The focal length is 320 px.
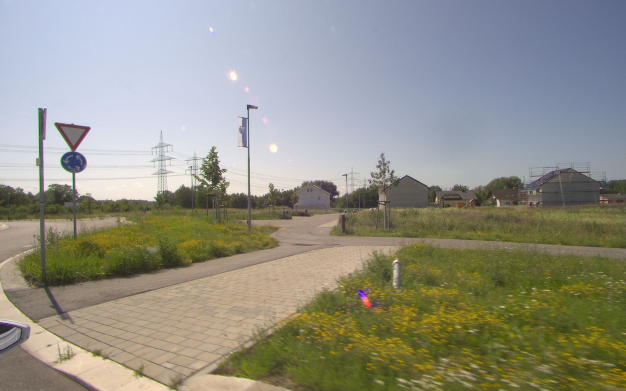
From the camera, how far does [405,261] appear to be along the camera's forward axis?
7809 millimetres

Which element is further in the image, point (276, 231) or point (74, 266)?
point (276, 231)

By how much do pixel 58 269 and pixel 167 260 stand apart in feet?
7.82

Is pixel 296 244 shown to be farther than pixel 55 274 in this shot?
Yes

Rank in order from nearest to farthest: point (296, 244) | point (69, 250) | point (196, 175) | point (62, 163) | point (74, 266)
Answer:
point (74, 266)
point (69, 250)
point (62, 163)
point (296, 244)
point (196, 175)

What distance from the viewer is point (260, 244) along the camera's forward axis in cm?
1246

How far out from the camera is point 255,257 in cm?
966

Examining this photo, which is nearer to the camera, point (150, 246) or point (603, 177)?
point (150, 246)

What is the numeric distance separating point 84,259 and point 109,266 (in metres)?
0.53

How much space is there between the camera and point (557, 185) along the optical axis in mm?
70363

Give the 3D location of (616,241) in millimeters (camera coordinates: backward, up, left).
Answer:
(-12199, -1484, -11530)

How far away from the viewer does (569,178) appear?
229 feet

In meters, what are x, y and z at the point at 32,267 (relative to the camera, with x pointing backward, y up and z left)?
(-6.21, -1.22, 5.45)

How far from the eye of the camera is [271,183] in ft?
144

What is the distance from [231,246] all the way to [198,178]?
948 cm

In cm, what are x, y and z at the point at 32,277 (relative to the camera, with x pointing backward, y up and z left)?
(-585, -133, 514)

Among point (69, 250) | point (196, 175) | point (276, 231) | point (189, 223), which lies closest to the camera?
point (69, 250)

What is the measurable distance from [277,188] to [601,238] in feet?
117

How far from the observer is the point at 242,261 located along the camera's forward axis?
886 centimetres

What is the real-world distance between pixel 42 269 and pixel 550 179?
86.9 metres

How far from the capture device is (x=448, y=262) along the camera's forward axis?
8.07 meters

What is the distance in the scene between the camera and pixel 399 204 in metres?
79.2

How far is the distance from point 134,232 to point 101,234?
133 centimetres
